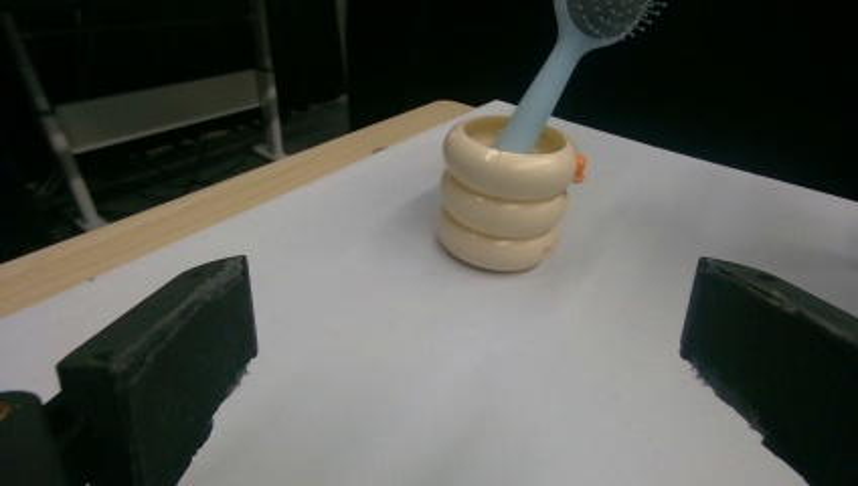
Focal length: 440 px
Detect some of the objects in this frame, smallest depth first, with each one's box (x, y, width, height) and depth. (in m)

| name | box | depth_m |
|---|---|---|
| light blue hairbrush | [496, 0, 168, 154] | 0.292 |
| cream ribbed cup | [437, 117, 144, 154] | 0.318 |

